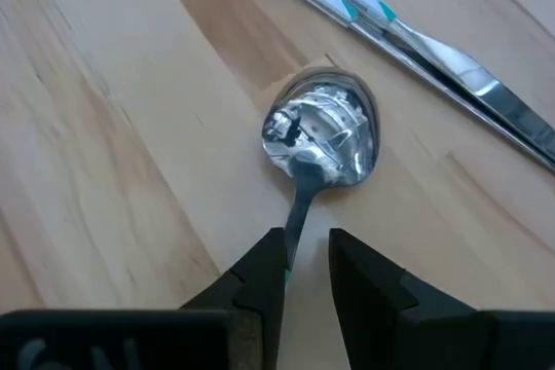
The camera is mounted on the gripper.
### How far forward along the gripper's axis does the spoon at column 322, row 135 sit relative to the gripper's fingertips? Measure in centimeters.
Roughly 0.8 cm ahead of the tips.

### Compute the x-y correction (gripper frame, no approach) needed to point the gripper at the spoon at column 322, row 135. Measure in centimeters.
Shift 0.4 cm to the right and 3.4 cm up.

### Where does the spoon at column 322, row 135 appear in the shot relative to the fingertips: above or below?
The spoon at column 322, row 135 appears above the fingertips in the shot.

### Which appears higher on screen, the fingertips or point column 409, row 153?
In the photo, point column 409, row 153 appears higher than the fingertips.

